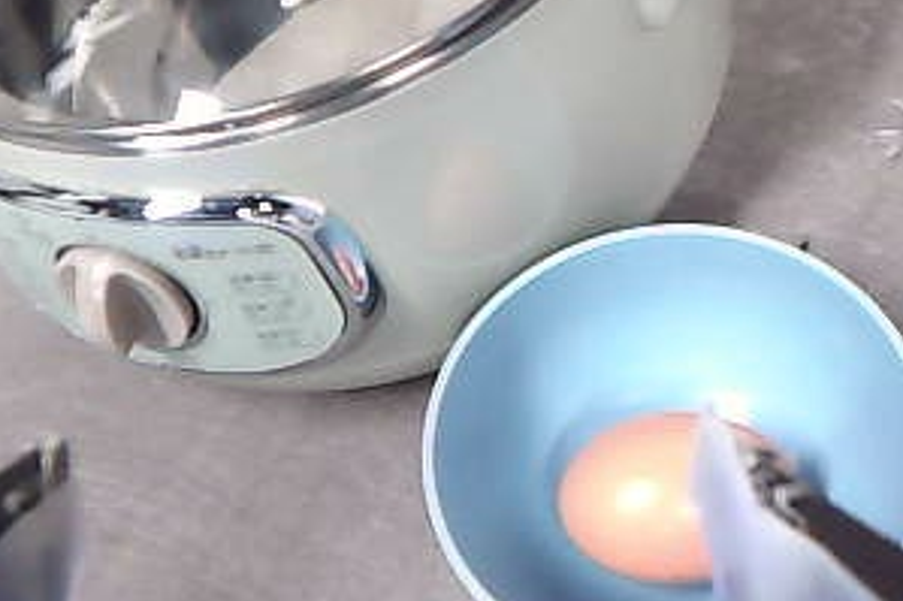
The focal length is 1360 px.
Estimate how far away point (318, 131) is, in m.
0.311
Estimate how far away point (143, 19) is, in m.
0.462
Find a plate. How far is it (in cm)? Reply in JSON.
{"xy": [829, 339], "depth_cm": 34.8}
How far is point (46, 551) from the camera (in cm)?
11.8
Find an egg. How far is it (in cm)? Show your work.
Pixel: (632, 496)
Opposite edges: (625, 421), (636, 577)
Apparent size = √((636 − 625)² + (577 − 421)²) = 156 px
Actual size ≈ 3.9 cm
Depth = focal length × actual size / apparent size = 1360 × 3.9 / 156 = 34.0 cm
